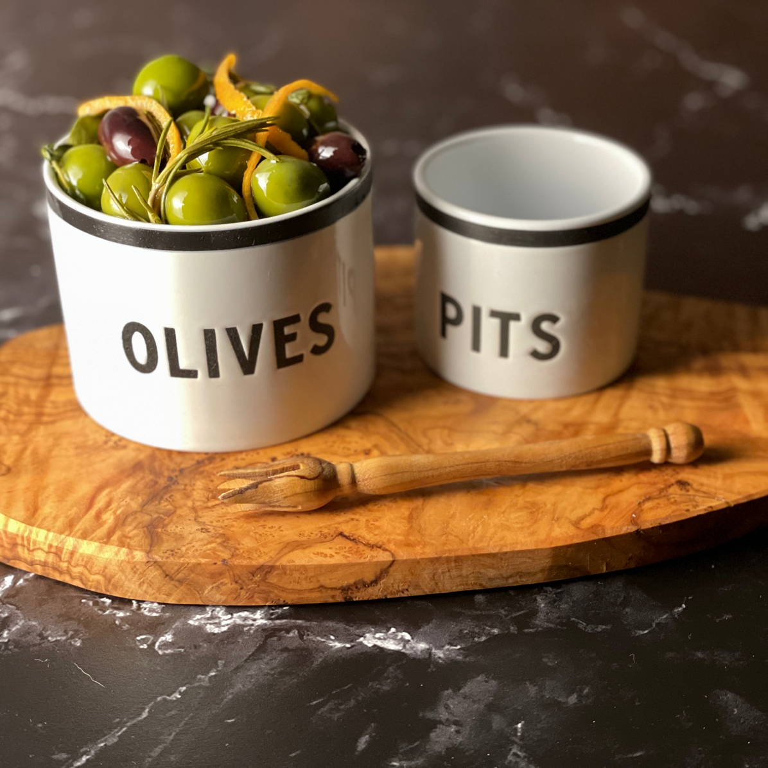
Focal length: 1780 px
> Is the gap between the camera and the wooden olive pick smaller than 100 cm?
yep
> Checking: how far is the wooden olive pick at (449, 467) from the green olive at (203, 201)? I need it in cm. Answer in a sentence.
The wooden olive pick at (449, 467) and the green olive at (203, 201) sit about 11 cm from each other.
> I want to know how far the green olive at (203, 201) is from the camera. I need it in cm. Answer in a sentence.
The camera sees the green olive at (203, 201) at a depth of 53 cm.
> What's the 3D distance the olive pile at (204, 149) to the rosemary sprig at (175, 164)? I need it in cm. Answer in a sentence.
The distance from the olive pile at (204, 149) to the rosemary sprig at (175, 164) is 1 cm.
